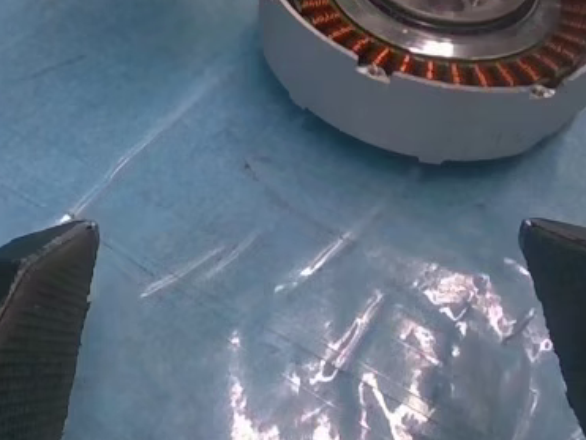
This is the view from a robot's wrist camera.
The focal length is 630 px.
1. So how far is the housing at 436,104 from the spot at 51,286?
9 cm.
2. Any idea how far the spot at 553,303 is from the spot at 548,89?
6 cm.
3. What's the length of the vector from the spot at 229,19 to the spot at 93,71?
4 cm.
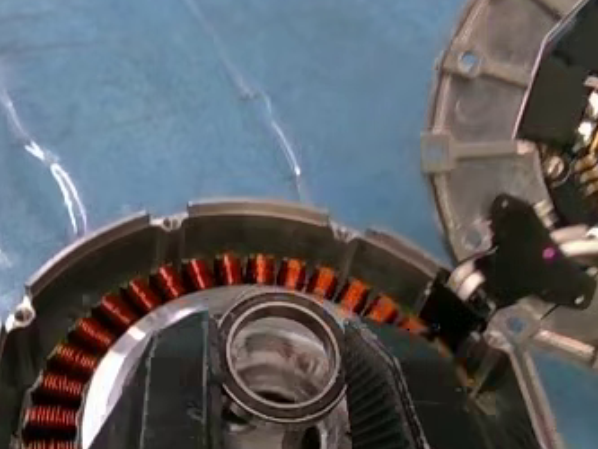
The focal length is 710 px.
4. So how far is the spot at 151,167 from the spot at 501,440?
15 cm.
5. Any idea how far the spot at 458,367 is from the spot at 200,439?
8 cm.
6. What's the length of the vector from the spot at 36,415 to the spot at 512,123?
9 cm.
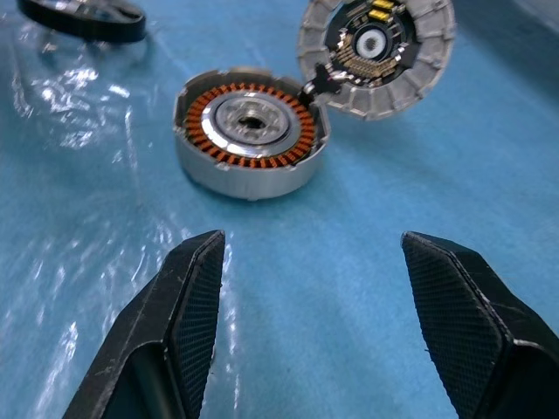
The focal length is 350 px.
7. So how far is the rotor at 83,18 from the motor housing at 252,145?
15 cm.
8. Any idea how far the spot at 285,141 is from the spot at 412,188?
10 cm.
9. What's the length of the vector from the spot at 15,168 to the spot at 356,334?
21 cm.
